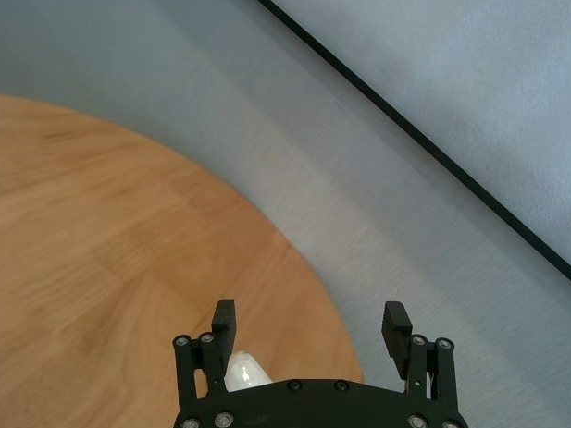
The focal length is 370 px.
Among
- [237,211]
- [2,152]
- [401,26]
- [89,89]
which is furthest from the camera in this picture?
[89,89]

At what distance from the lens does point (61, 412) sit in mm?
237

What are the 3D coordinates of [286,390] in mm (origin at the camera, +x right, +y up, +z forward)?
(0, -54, 111)

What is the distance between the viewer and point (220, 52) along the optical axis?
1.907ft

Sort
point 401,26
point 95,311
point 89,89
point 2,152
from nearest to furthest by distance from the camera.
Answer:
point 95,311
point 2,152
point 401,26
point 89,89

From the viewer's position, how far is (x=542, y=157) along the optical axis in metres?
0.387

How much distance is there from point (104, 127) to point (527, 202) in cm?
53.5

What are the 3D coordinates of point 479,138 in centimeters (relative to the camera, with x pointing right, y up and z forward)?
(22.2, 8.7, 41.4)

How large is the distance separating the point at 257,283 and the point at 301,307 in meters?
0.068

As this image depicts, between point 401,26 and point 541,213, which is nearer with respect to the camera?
point 541,213

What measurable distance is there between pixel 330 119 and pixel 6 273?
405mm

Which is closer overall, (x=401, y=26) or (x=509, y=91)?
(x=509, y=91)

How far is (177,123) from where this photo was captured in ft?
2.131

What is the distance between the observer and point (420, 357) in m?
0.131

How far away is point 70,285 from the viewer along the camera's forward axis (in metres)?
0.304

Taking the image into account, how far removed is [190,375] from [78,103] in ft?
2.677

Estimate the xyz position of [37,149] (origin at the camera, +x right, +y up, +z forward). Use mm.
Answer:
(-268, 70, 391)

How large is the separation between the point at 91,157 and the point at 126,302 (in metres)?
0.204

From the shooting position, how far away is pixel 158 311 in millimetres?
338

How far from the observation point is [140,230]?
1.311 feet

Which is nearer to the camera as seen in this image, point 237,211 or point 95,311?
point 95,311

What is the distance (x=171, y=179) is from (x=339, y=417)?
0.448m

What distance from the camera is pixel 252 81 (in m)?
0.563
